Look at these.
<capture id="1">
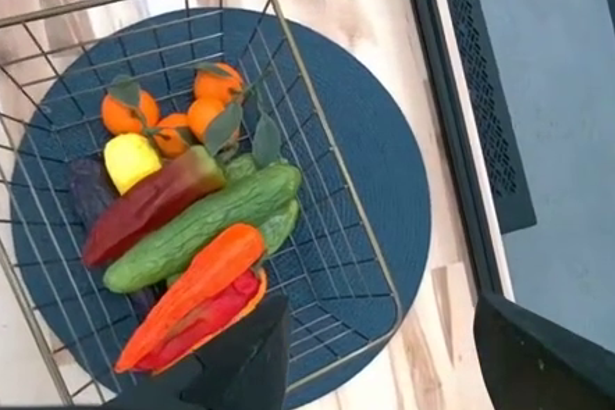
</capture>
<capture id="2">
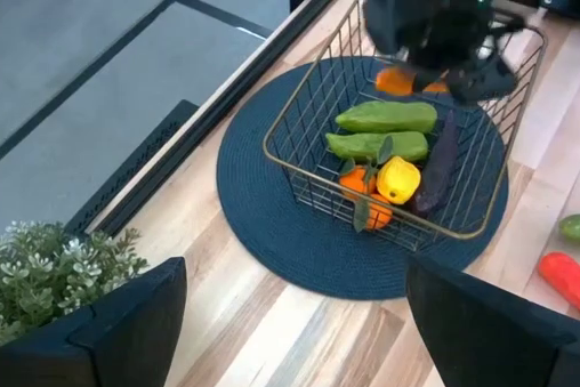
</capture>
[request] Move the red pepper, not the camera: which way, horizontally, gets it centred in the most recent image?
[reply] left
